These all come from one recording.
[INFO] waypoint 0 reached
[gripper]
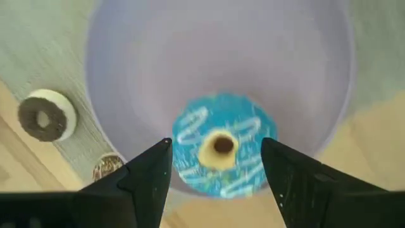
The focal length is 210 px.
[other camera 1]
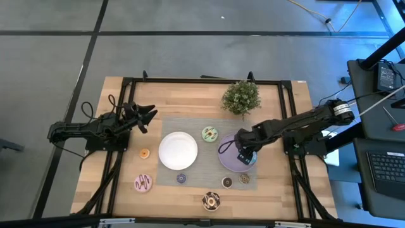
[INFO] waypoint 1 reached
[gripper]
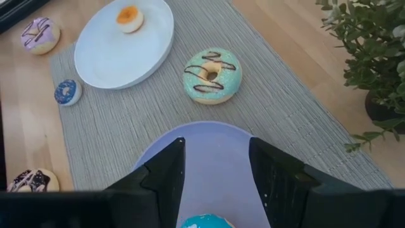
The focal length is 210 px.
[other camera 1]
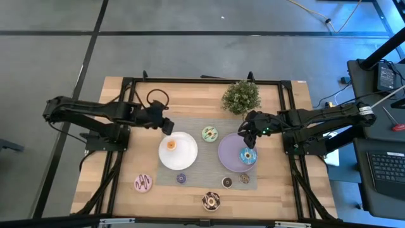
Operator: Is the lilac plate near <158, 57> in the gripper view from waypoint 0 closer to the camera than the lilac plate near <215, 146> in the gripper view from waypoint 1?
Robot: yes
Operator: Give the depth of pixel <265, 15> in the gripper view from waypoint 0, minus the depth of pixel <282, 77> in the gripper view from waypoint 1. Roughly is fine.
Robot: -13 centimetres
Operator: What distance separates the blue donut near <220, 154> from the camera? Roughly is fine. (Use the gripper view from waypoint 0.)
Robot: about 16 centimetres
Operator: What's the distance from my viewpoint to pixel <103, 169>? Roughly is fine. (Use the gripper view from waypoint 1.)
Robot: about 31 centimetres
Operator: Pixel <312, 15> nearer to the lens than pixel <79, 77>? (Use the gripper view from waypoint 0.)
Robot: yes
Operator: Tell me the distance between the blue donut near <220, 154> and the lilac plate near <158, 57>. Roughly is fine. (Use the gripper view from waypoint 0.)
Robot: about 10 centimetres
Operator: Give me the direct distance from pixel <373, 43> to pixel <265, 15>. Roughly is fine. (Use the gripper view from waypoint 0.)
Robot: about 9 centimetres
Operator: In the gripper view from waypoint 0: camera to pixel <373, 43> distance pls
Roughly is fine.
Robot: about 16 centimetres
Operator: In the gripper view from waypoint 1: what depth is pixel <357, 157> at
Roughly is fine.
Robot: about 23 centimetres
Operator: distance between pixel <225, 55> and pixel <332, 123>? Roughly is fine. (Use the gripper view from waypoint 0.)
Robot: about 10 centimetres
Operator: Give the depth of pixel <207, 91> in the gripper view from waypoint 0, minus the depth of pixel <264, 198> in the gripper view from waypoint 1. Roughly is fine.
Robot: 9 centimetres
